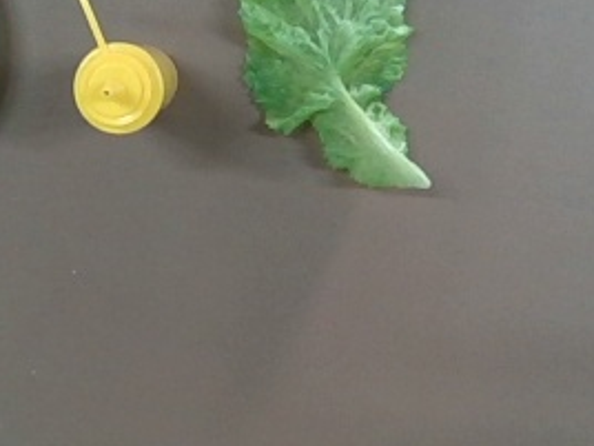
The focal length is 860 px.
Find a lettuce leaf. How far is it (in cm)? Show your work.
Pixel: (324, 27)
Edges: (247, 85), (403, 66)
Apparent span = √((403 - 247)² + (85 - 66)²) = 157 px
Actual span ≈ 10.6 cm
Distance from the camera = focal length × actual span / apparent span = 860 × 10.6 / 157 = 58.1 cm
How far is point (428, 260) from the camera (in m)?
0.61
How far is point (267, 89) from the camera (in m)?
0.58
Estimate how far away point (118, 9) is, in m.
0.58
